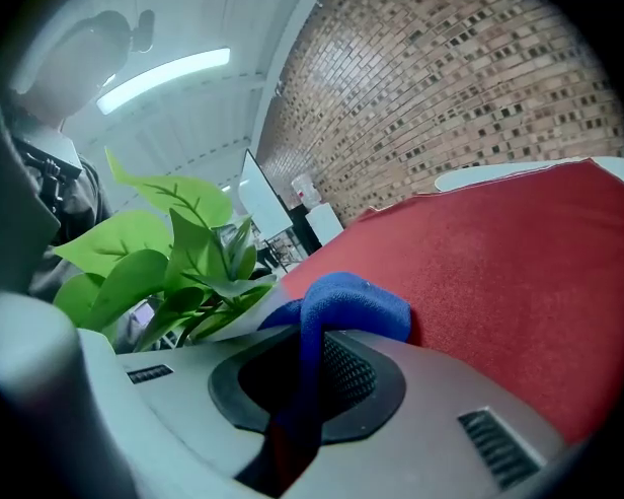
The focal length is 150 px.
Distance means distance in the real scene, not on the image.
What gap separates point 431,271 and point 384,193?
1492 millimetres

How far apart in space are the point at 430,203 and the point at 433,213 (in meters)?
0.06

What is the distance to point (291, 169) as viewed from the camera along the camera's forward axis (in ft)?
7.67

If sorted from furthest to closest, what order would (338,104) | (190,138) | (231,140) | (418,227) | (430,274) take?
(231,140) → (190,138) → (338,104) → (418,227) → (430,274)

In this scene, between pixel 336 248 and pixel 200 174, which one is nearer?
pixel 336 248

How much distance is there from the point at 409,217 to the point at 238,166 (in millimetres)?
4772

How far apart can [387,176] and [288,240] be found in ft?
8.46

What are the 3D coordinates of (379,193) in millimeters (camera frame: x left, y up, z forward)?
(-684, 569, 1426)

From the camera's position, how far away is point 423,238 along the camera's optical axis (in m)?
0.20

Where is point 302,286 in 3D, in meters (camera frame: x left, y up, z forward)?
(0.020, -0.075, 0.305)

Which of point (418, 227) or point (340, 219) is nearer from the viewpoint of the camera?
point (418, 227)

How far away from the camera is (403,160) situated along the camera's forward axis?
1.05 metres

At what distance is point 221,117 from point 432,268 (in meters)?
3.30

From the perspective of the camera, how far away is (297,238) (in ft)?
8.72

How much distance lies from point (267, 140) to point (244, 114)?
744 millimetres

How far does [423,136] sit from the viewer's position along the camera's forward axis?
81.1 cm

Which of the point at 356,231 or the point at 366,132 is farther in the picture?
the point at 366,132

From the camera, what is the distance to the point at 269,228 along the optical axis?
214.0 cm

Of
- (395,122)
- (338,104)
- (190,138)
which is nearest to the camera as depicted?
(395,122)

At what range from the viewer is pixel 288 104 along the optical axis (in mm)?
1505

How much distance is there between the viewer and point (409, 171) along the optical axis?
1066mm

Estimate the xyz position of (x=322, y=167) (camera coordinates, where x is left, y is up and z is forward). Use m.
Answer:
(-0.137, 1.041, 1.808)

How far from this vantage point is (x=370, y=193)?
151.8 cm
